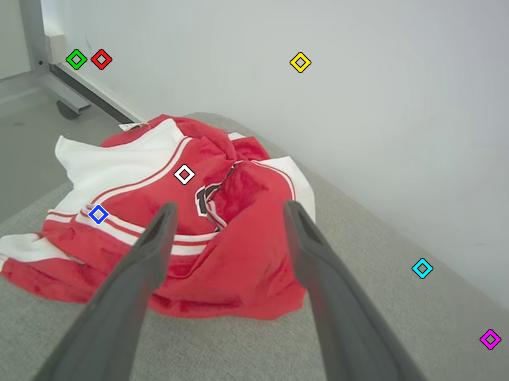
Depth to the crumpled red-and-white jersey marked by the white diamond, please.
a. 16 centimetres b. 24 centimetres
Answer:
b.
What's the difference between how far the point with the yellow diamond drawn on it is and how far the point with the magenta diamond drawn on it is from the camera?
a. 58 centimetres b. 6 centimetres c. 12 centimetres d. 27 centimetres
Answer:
c.
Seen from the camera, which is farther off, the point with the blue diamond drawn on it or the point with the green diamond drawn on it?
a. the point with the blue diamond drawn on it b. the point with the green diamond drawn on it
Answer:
b.
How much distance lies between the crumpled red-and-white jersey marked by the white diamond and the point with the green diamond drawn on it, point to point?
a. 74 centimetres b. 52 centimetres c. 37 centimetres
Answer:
a.
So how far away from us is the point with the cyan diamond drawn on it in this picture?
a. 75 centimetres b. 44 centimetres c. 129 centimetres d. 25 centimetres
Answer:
b.
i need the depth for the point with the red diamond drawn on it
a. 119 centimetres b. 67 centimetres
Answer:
b.
